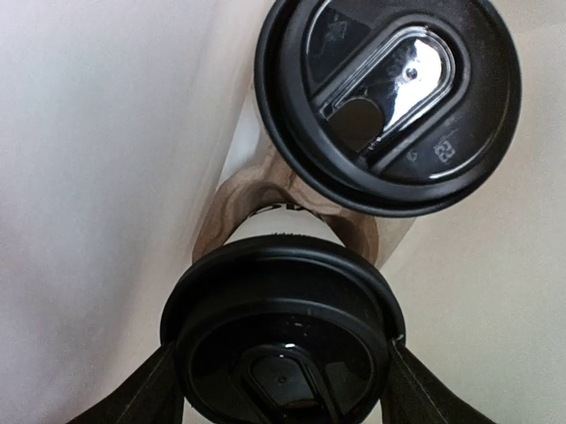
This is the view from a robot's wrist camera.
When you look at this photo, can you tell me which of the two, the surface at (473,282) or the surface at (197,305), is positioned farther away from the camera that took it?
the surface at (473,282)
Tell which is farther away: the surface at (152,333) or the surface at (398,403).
the surface at (152,333)
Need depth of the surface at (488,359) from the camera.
~0.202 m
